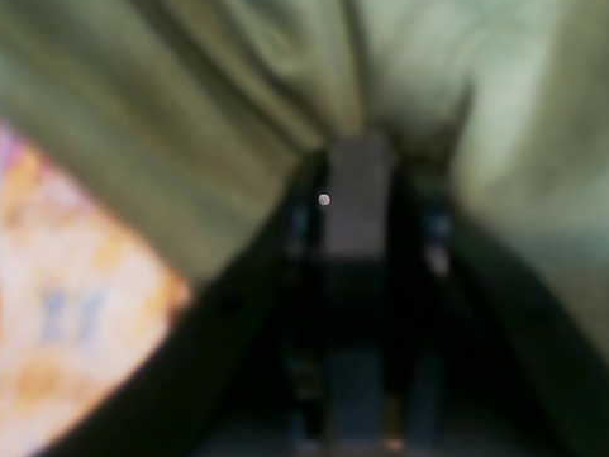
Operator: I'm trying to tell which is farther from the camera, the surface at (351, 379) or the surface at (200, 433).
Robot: surface at (351, 379)
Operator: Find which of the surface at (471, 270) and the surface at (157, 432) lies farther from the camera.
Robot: surface at (471, 270)
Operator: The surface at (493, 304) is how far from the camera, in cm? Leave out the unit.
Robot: 8.0
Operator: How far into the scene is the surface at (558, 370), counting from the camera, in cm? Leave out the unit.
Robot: 7.0
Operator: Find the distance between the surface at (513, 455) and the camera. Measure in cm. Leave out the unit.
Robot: 7.2
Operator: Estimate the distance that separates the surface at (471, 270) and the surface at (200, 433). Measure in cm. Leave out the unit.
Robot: 4.0
